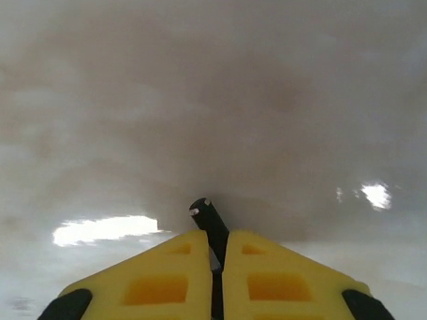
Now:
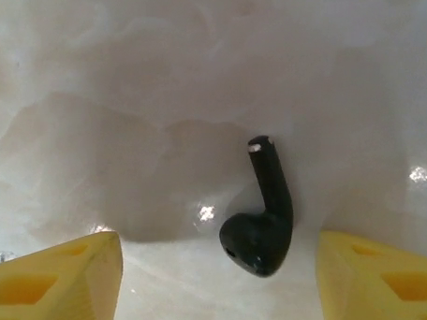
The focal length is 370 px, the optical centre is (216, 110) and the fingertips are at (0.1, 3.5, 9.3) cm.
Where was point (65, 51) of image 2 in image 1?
[111, 124]
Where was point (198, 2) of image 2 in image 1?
[243, 96]
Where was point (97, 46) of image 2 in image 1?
[144, 123]
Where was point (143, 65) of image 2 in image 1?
[185, 143]
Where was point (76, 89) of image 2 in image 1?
[119, 157]
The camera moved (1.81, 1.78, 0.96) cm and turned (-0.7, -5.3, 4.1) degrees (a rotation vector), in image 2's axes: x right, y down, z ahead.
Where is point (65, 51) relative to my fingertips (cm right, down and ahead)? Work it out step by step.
Match in image 1: (111, 124)
Lens distortion: small
With the camera's turn undone = (111, 124) rotated by (0.7, 5.3, -4.1) degrees = (148, 125)
Shift in x = 148 - 65 = 83 px
Pixels from centre = 148 - 216 = -68 px
Depth = (focal length * move right - pixels from centre * move ahead) / shift = (370 * 1.81 - (-68) * 0.96) / 83 = (669.7 - (-65.28)) / 83 = 734.98 / 83 = 8.9 cm
Right of the camera = (x - centre x) * depth / focal length = (65 - 216) * 8.9 / 370 = -3.6 cm
Down from the camera = (y - centre y) * depth / focal length = (51 - 110) * 8.9 / 370 = -1.4 cm
Offset = (right, down, depth) - fingertips = (-3.6, -1.4, 8.9) - (0.1, 3.5, 9.3) = (-3.7, -4.9, -0.4) cm
If I closed now, would that point be between the fingertips? no
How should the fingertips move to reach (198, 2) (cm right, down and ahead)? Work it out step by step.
Match in image 1: (243, 96)
Lens distortion: small
With the camera's turn undone = (243, 96) rotated by (0.7, 5.3, -4.1) degrees = (276, 88)
Shift in y = 88 - 2 = 86 px
Pixels from centre = 88 - 110 = -22 px
Depth = (focal length * move down - pixels from centre * move ahead) / shift = (370 * 1.78 - (-22) * 0.96) / 86 = (658.6 - (-21.12)) / 86 = 679.72 / 86 = 7.9 cm
Right of the camera = (x - centre x) * depth / focal length = (198 - 216) * 7.9 / 370 = -0.4 cm
Down from the camera = (y - centre y) * depth / focal length = (2 - 110) * 7.9 / 370 = -2.3 cm
Offset = (right, down, depth) - fingertips = (-0.4, -2.3, 7.9) - (0.1, 3.5, 9.3) = (-0.5, -5.8, -1.4) cm
If I closed now, would that point be between the fingertips? no
